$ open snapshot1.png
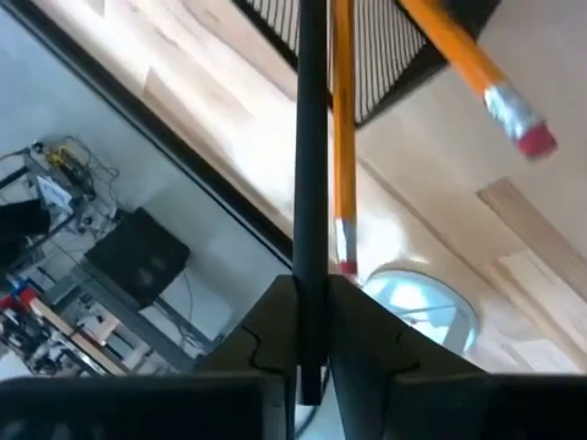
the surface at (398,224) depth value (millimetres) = 311
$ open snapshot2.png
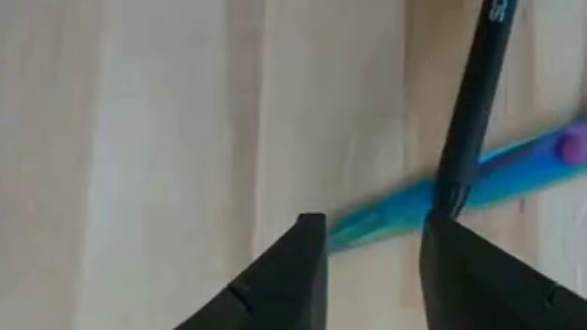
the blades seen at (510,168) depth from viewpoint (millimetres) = 168
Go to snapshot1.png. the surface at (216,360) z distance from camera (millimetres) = 61
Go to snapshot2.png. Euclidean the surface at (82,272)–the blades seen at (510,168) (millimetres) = 126
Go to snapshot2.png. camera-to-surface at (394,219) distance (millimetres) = 166
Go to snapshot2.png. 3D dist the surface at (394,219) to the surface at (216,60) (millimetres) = 70
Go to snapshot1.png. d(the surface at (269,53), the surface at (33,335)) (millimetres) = 2863
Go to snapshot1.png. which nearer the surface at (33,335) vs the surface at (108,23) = surface at (108,23)
